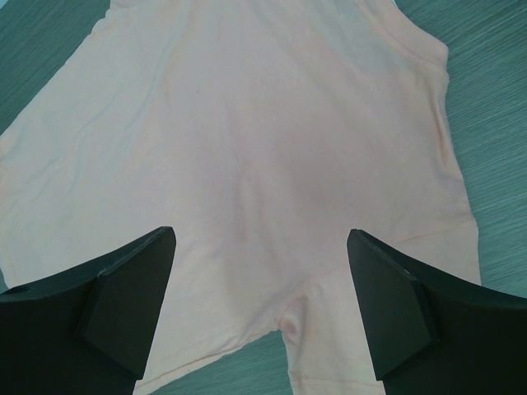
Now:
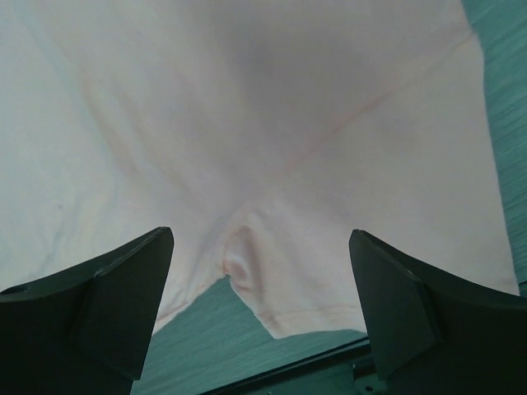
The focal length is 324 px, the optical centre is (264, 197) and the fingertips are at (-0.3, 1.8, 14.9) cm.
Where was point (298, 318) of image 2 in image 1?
[320, 385]
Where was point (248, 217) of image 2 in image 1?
[310, 289]
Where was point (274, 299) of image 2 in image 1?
[306, 363]
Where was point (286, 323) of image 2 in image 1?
[309, 388]
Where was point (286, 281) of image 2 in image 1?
[322, 347]
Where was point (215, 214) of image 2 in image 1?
[288, 280]
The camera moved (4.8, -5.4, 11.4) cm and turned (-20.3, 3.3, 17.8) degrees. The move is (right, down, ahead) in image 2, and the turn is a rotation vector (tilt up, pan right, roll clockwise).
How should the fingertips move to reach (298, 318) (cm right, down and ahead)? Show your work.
In image 1: (320, 385)
Lens distortion: small
Without the rotation = (320, 385) rotated by (20.3, -3.3, -17.8) degrees = (327, 234)
Disparity in y = 234 - 318 = -84 px
Pixels from centre = 234 - 197 = 37 px
Depth = (focal length * move down - pixels from centre * move ahead) / disparity = (324 * (-5.4) - 37 * 11.4) / (-84) = (-1749.6 - 421.8) / (-84) = -2171.4 / (-84) = 25.9 cm
Right of the camera ~ 2.7 cm
Down from the camera ~ 9.8 cm
From the fingertips = (right, down, depth) - fingertips = (2.7, 9.8, 25.9) - (-0.3, 1.8, 14.9) = (3.0, 8.0, 11.0) cm
Between the fingers? no
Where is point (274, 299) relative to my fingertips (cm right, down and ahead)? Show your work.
In image 1: (306, 363)
Lens distortion: small
Without the rotation = (306, 363) rotated by (20.3, -3.3, -17.8) degrees = (311, 221)
Disparity in y = 221 - 299 = -78 px
Pixels from centre = 221 - 197 = 24 px
Depth = (focal length * move down - pixels from centre * move ahead) / disparity = (324 * (-5.4) - 24 * 11.4) / (-78) = (-1749.6 - 273.6) / (-78) = -2023.2 / (-78) = 25.9 cm
Right of the camera = (x - centre x) * depth / focal length = (274 - 264) * 25.9 / 324 = 0.8 cm
Down from the camera = (y - centre y) * depth / focal length = (299 - 197) * 25.9 / 324 = 8.2 cm
From the fingertips = (right, down, depth) - fingertips = (0.8, 8.2, 25.9) - (-0.3, 1.8, 14.9) = (1.1, 6.4, 11.0) cm
Between the fingers? no
